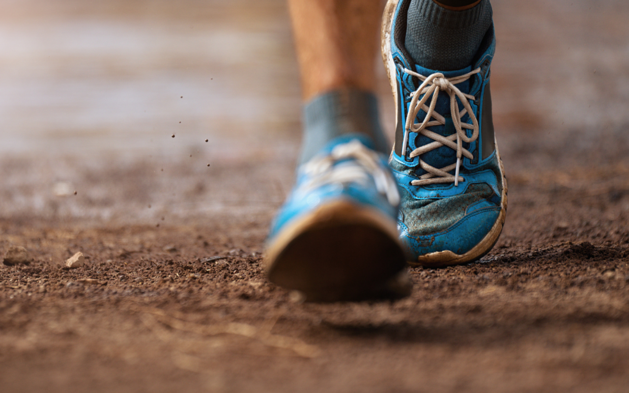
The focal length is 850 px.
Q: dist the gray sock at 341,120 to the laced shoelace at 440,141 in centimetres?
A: 18.8 centimeters.
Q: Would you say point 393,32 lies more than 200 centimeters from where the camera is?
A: Nope.
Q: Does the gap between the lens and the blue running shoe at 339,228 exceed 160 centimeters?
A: Nope.
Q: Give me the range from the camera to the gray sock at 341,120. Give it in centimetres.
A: 71.7 centimeters.
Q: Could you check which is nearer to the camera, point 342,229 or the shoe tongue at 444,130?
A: Point 342,229.
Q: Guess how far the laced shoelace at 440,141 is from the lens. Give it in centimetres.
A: 87.2 centimeters.
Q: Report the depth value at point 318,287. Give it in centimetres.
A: 66.2 centimeters.
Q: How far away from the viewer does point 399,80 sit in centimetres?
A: 88.9 centimeters.
